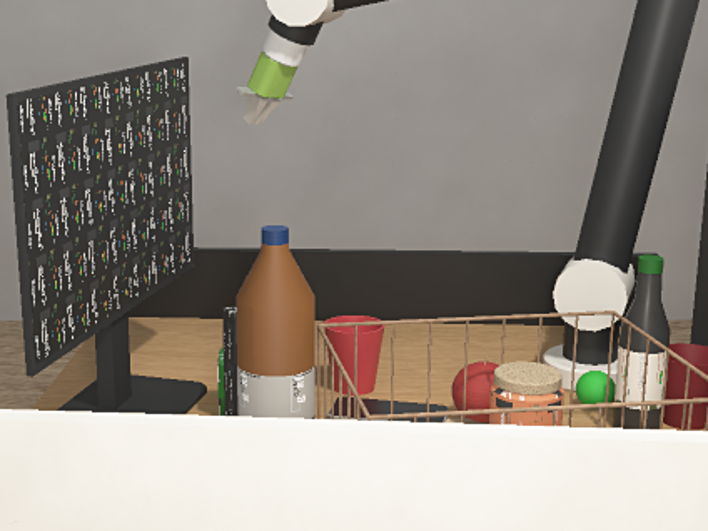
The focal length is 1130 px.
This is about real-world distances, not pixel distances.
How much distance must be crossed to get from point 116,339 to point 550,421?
1.905ft

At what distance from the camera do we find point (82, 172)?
4.447 ft

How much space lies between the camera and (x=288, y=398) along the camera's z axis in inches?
48.89

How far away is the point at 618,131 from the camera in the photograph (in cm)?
157.1

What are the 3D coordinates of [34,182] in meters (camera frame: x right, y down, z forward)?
(-0.356, -0.093, 1.240)

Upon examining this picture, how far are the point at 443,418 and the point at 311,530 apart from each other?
2.323ft

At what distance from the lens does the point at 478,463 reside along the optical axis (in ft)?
2.637

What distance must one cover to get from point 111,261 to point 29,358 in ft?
0.749

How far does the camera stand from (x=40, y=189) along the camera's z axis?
1256mm

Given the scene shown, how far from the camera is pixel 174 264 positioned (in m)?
1.670

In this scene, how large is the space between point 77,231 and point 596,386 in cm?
72.0

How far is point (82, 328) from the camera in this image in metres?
1.382

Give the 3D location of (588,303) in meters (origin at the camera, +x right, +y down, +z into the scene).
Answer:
(0.324, 0.053, 1.618)

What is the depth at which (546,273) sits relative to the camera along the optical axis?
1.926 m

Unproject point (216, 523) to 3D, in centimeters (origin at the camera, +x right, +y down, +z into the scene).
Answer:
(-10.1, 18.9, 82.1)

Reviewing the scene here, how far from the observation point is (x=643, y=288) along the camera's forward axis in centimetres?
145.7

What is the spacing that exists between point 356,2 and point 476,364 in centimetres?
54.5
